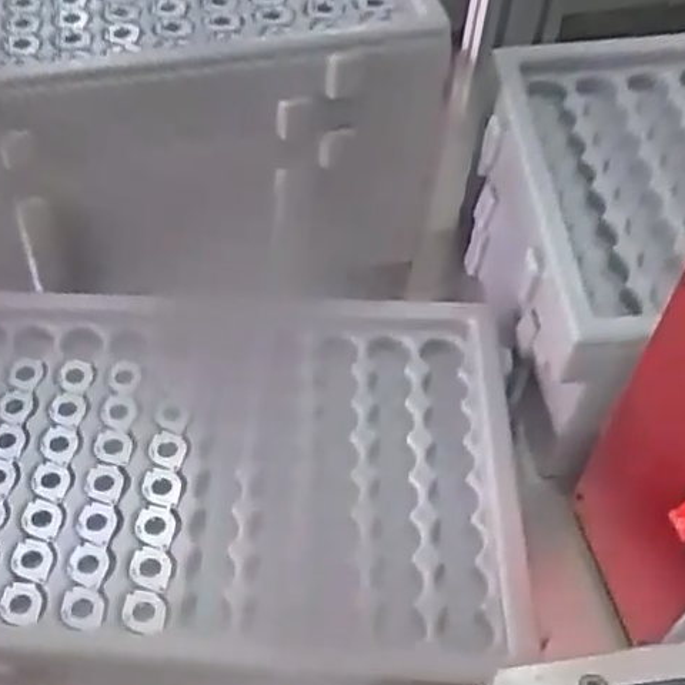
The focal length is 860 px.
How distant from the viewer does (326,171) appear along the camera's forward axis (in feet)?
2.218

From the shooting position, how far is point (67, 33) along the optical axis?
62.9 cm

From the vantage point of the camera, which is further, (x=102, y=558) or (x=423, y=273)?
(x=423, y=273)

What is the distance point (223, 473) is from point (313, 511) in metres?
0.061

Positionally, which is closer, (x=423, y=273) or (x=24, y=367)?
(x=24, y=367)

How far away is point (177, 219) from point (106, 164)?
0.244ft

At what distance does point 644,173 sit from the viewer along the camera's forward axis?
0.640 metres

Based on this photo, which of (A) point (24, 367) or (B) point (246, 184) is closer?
(A) point (24, 367)

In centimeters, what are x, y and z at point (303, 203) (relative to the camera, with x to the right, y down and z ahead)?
(-3.5, -10.2, 69.5)

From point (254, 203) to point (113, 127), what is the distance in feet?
0.413

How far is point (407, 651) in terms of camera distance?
449 mm

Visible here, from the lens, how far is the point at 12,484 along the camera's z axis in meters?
0.511

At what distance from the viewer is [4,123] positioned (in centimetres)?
58.8

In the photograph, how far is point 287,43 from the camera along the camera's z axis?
0.617 m

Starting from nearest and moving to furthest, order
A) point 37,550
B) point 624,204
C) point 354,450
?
1. point 37,550
2. point 354,450
3. point 624,204

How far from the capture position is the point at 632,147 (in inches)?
26.06

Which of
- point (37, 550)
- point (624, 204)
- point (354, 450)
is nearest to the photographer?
point (37, 550)

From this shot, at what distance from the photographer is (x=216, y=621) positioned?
0.458 m

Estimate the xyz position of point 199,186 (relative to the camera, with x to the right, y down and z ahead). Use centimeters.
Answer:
(-11.1, -11.4, 66.8)

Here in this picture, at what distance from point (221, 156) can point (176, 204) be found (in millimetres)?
53

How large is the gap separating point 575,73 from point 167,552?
462mm

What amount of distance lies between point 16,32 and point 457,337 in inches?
14.99

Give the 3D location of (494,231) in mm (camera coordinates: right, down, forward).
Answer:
(109, -78, 707)
